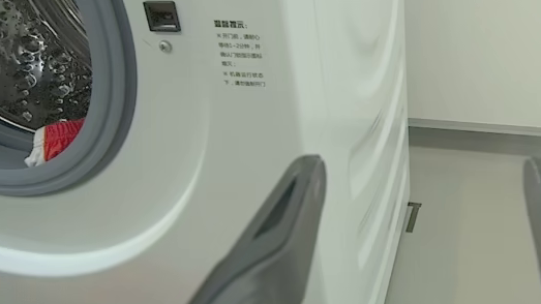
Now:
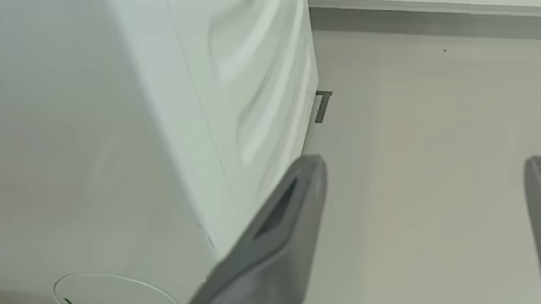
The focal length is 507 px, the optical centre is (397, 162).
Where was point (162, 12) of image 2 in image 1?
[327, 145]
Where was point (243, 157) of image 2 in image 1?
[359, 260]
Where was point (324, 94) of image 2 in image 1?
[414, 205]
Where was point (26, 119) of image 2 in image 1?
[215, 221]
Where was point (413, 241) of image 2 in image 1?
out of view
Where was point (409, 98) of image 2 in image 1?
[493, 212]
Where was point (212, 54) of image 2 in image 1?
[349, 174]
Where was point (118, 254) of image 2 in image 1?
out of view
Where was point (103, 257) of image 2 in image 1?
out of view
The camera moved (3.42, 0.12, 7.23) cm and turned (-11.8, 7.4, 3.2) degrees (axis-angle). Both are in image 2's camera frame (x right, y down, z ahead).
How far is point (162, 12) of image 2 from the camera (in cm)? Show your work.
In image 1: (327, 145)
Lens distortion: small
Without the rotation = (327, 145) rotated by (11.8, -7.4, -3.2) degrees = (252, 42)
Parallax in x = 252 - 162 = 90 px
Pixels from centre = 252 - 397 = -145 px
Depth = (focal length × move right - pixels from centre × move ahead) / parallax = (507 × 3.42 - (-145) × 7.23) / 90 = (1733.94 - (-1048.35)) / 90 = 2782.29 / 90 = 30.9 cm
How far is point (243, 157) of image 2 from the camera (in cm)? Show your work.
In image 1: (359, 260)
Lens distortion: small
Without the rotation = (359, 260) rotated by (11.8, -7.4, -3.2) degrees = (296, 159)
Parallax in x = 296 - 243 = 53 px
Pixels from centre = 296 - 397 = -101 px
Depth = (focal length × move right - pixels from centre × move ahead) / parallax = (507 × 3.42 - (-101) × 7.23) / 53 = (1733.94 - (-730.23)) / 53 = 2464.17 / 53 = 46.5 cm
